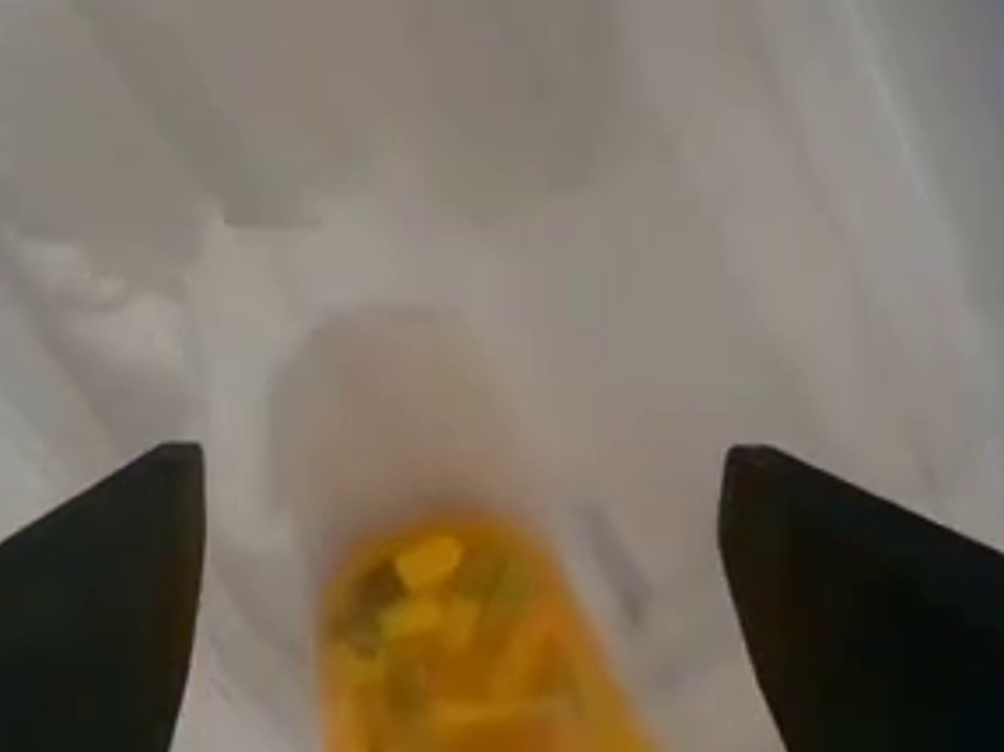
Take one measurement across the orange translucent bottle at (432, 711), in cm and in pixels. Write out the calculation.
Physical span ≈ 3.7 cm
Endpoints: (324, 713), (631, 709)
Span in pixels = √((631 - 324)² + (713 - 709)²) = 307 px
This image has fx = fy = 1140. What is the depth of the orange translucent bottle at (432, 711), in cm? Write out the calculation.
Distance = focal length · physical span / span in pixels = 1140 · 3.7 / 307 = 13.7 cm
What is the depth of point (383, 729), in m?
0.131
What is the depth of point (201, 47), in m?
0.134
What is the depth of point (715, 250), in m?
0.154
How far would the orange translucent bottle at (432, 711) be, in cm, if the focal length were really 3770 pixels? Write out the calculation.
Distance = focal length · physical span / span in pixels = 3770 · 3.7 / 307 = 45.4 cm
